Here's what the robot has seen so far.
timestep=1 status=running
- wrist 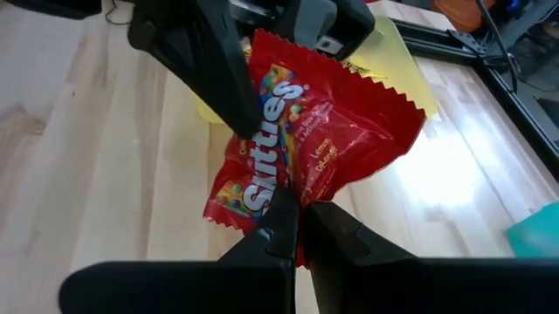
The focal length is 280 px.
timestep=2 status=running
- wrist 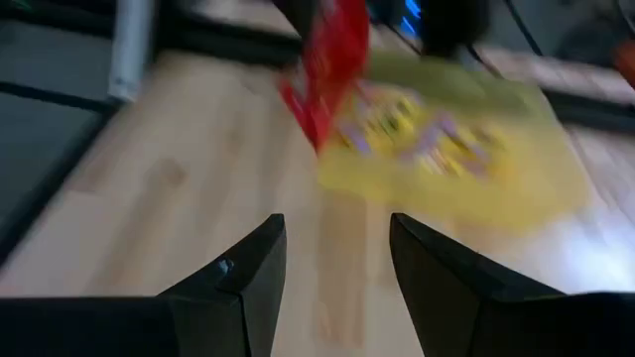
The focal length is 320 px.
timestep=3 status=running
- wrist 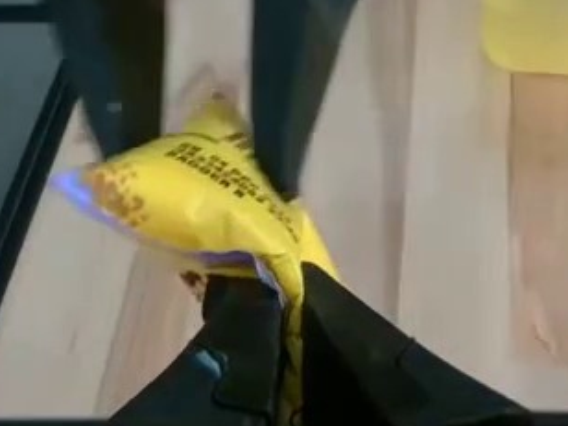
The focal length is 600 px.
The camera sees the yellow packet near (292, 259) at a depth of 4.1 inches.
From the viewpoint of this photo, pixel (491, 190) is 10.9 inches away.
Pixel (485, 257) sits 10.4 inches from the camera.
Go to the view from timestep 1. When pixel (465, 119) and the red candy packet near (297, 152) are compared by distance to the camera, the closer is the red candy packet near (297, 152).
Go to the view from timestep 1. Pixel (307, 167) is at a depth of 3.9 inches.
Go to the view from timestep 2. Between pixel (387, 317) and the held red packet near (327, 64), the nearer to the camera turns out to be the held red packet near (327, 64).
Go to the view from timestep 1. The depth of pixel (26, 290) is 6.9 inches.
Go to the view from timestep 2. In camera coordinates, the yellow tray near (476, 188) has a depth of 11.6 inches.
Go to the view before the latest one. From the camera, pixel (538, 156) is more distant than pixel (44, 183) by 2.9 inches.
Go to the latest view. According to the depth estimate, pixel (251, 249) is 4.0 inches from the camera.
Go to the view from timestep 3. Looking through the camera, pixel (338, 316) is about 3.4 inches away.
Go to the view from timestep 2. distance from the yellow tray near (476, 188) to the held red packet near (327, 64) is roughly 8.8 inches
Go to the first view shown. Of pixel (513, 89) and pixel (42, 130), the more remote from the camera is pixel (513, 89).
